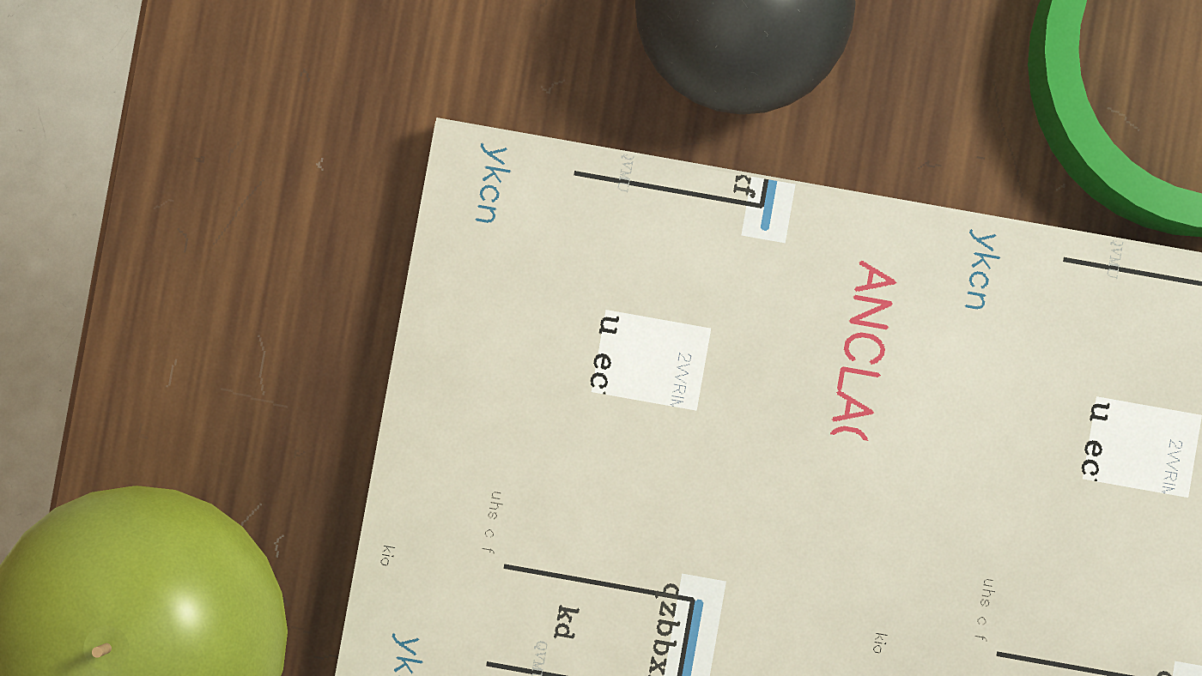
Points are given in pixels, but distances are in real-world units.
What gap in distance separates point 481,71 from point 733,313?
0.096m

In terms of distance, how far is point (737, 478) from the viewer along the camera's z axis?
1.999 ft

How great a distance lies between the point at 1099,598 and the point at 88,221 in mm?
817

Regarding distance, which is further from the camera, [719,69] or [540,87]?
[540,87]

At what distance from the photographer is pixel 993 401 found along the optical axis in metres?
0.610

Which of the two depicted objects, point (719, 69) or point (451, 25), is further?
point (451, 25)

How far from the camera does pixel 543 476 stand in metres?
0.609

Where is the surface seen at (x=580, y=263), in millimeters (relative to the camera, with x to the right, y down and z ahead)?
(-5, -20, 612)

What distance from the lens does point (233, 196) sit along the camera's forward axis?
2.062 feet

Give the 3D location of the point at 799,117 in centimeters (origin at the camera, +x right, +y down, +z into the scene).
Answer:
(5.4, -6.0, 63.0)

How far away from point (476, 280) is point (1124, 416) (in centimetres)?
17.3

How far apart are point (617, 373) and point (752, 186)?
0.061 metres

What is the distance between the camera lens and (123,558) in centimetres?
56.0

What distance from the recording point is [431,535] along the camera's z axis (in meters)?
0.609

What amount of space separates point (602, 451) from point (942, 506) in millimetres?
90

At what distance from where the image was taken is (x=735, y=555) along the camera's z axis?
1.997ft

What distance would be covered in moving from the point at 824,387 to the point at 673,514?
5.2 centimetres

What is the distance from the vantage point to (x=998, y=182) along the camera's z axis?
2.064 feet

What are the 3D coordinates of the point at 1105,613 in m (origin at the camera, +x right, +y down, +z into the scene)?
(0.132, 0.072, 0.608)

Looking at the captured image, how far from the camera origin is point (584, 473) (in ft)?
1.999
